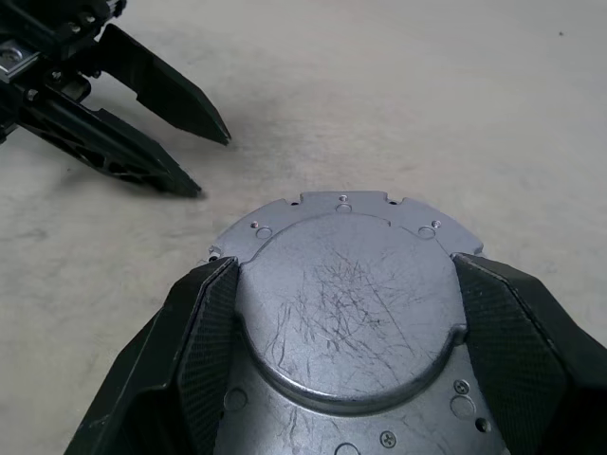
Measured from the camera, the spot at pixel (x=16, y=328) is 11.2 centimetres away.
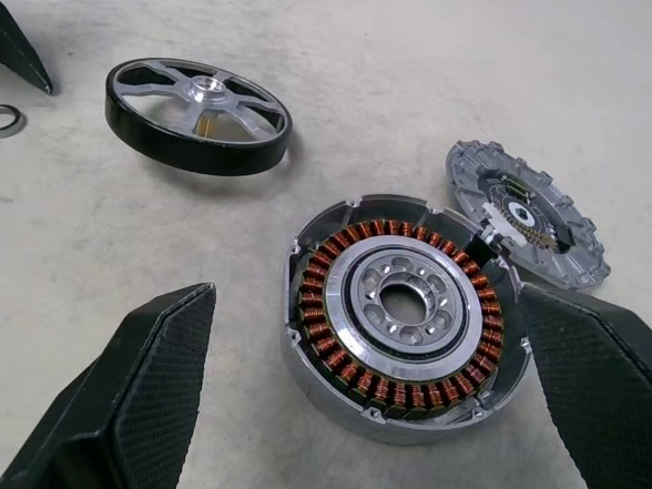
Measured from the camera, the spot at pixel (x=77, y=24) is 24.9 centimetres away.
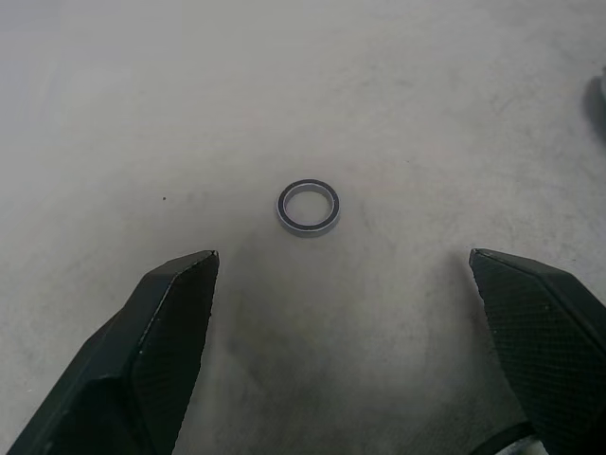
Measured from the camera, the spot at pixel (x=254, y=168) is 13.6 centimetres away.
